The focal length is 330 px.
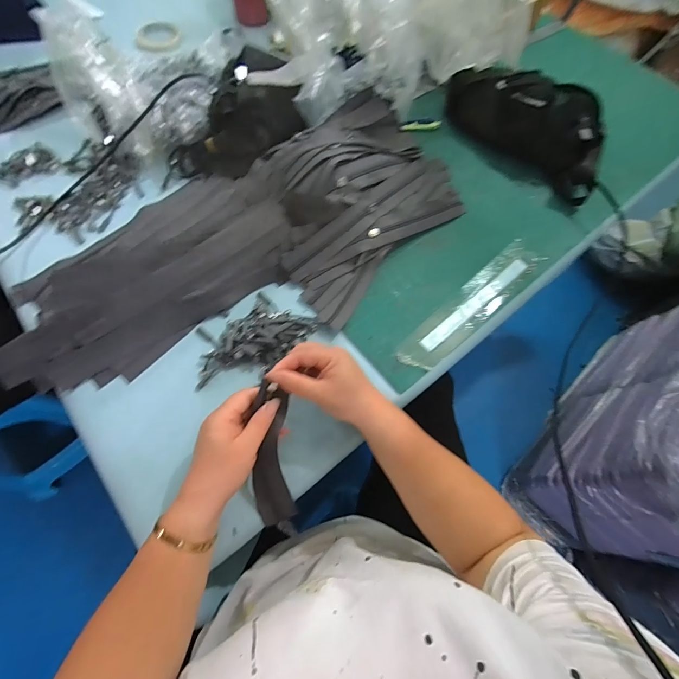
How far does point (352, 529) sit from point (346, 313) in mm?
295

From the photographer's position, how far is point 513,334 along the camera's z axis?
1280mm

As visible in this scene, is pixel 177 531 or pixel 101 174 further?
pixel 101 174

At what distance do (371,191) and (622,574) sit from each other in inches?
43.65

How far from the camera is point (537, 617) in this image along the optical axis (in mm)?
236

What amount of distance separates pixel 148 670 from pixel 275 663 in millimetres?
148

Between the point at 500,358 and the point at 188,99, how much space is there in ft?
4.13

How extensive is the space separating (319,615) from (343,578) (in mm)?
35

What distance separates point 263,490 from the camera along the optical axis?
1.191 ft

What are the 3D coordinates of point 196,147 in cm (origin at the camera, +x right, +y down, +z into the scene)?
(-22.7, -30.5, 52.9)

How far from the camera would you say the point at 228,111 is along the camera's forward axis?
51.0 cm

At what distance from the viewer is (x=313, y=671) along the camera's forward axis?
21.7 centimetres

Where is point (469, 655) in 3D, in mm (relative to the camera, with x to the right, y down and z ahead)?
(80, 194, 205)

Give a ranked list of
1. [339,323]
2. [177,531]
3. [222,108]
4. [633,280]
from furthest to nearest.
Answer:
[633,280] → [222,108] → [339,323] → [177,531]

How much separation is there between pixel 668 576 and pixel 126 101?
140.7cm

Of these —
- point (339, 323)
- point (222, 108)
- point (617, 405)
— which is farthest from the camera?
point (617, 405)

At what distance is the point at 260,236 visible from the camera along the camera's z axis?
0.46m

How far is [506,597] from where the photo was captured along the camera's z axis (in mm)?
271

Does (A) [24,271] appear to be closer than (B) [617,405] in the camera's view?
Yes

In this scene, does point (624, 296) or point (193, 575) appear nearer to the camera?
point (193, 575)

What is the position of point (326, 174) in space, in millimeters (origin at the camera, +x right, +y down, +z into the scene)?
(-18, -229, 464)

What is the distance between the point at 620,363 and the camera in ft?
3.37

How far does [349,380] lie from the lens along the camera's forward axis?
0.35 m
